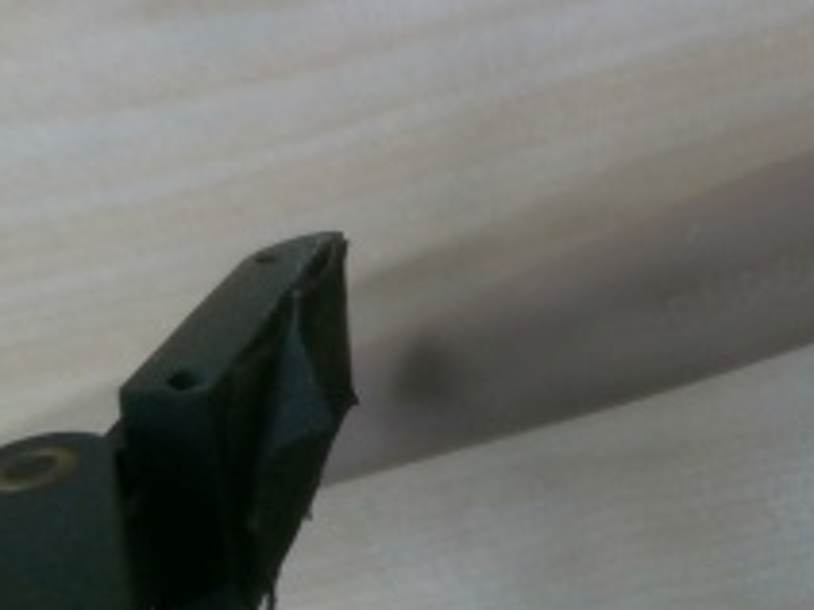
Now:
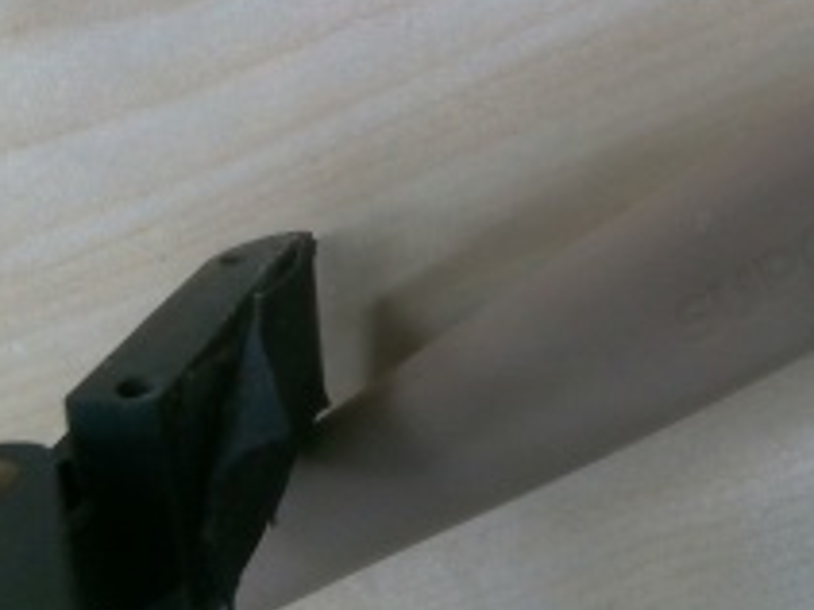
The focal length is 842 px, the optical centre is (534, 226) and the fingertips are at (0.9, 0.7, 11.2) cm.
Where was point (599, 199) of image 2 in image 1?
[607, 205]
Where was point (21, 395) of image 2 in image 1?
[104, 313]
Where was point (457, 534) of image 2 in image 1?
[450, 476]
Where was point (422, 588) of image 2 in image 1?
[415, 520]
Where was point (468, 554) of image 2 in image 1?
[458, 495]
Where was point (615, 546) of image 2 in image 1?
[585, 504]
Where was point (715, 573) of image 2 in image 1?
[668, 539]
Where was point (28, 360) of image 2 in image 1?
[115, 284]
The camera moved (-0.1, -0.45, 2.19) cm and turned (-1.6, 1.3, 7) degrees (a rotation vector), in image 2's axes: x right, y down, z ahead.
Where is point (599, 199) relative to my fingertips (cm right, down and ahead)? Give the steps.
In image 1: (607, 205)
Lens distortion: small
Without the rotation = (607, 205) rotated by (1.6, -1.3, -7) degrees = (583, 174)
Disparity in y = 174 - 199 = -25 px
Pixels from centre = 174 - 226 = -52 px
Depth = (focal length * move down - pixels from centre * move ahead) / disparity = (842 * (-0.45) - (-52) * 2.19) / (-25) = (-378.9 - (-113.88)) / (-25) = -265.02 / (-25) = 10.6 cm
Right of the camera = (x - centre x) * depth / focal length = (599 - 534) * 10.6 / 842 = 0.8 cm
Down from the camera = (y - centre y) * depth / focal length = (199 - 226) * 10.6 / 842 = -0.3 cm
Offset = (right, down, depth) - fingertips = (0.8, -0.3, 10.6) - (0.9, 0.7, 11.2) = (-0.1, -1.0, -0.6) cm
If I closed now, would that point be between the fingertips? maybe
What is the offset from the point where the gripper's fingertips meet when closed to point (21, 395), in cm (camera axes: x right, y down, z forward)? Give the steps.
In image 1: (104, 313)
Lens distortion: small
Without the rotation = (104, 313) rotated by (1.6, -1.3, -7) degrees = (94, 344)
Disparity in x = 94 - 21 = 73 px
Pixels from centre = 94 - 534 = -440 px
Depth = (focal length * move right - pixels from centre * move ahead) / disparity = (842 * (-0.1) - (-440) * 2.19) / 73 = (-84.2 - (-963.6)) / 73 = 879.4 / 73 = 12.0 cm
Right of the camera = (x - centre x) * depth / focal length = (21 - 534) * 12.0 / 842 = -7.3 cm
Down from the camera = (y - centre y) * depth / focal length = (395 - 226) * 12.0 / 842 = 2.4 cm
Offset = (right, down, depth) - fingertips = (-7.3, 2.4, 12.0) - (0.9, 0.7, 11.2) = (-8.2, 1.7, 0.8) cm
If I closed now, would that point be between the fingertips? no
